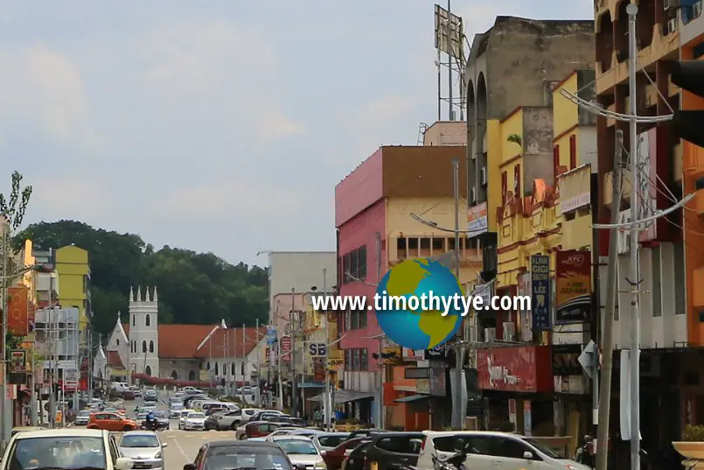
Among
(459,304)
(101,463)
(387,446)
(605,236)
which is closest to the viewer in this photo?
(101,463)

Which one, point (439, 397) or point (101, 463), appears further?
point (439, 397)

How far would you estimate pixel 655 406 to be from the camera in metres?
48.1

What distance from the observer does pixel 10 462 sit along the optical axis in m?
20.7

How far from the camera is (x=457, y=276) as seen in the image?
58969 millimetres

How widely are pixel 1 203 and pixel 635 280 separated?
45.8 m

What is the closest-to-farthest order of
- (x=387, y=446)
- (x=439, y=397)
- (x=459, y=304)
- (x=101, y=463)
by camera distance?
(x=101, y=463) → (x=387, y=446) → (x=459, y=304) → (x=439, y=397)

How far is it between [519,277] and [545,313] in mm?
5745

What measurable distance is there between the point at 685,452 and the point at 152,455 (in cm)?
2395

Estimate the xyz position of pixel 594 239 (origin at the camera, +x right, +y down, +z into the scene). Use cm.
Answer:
(801, 15, 5085)

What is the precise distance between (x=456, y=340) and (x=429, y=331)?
1869 mm

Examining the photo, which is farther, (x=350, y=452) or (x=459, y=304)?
(x=459, y=304)

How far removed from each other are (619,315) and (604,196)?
4.61m

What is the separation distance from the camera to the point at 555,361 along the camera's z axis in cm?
5119

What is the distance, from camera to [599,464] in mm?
31543

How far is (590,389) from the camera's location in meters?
48.3

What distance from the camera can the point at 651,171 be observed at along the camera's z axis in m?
43.0

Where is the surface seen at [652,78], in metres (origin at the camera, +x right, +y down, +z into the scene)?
(8.78, -4.57, 45.02)

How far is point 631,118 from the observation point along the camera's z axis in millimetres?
33195

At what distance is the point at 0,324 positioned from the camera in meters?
71.1

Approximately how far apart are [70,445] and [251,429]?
159 feet

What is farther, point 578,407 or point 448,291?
point 448,291

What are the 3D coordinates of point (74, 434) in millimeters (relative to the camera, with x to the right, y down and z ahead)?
(-3938, 2833, 21520)
